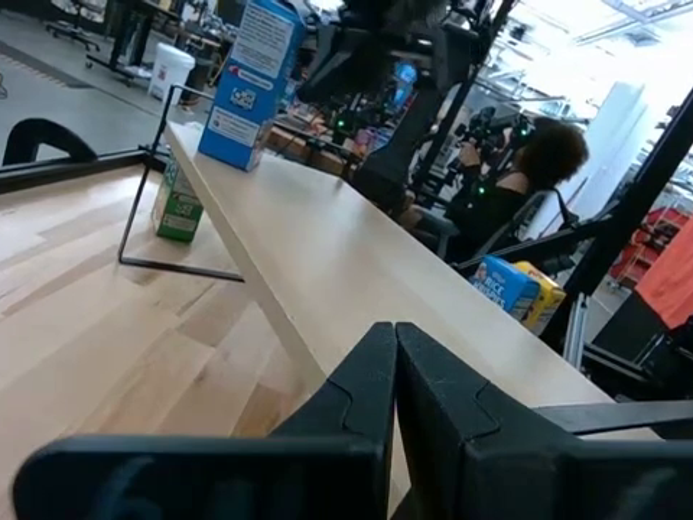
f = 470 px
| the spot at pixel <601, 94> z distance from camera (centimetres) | 426.5 |
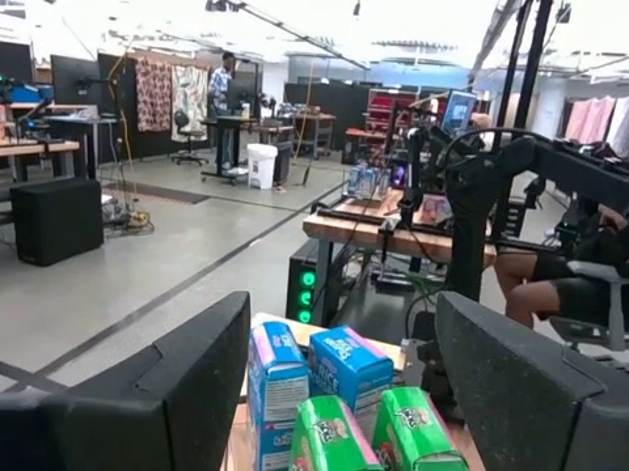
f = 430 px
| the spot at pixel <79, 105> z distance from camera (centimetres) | 360.6 |
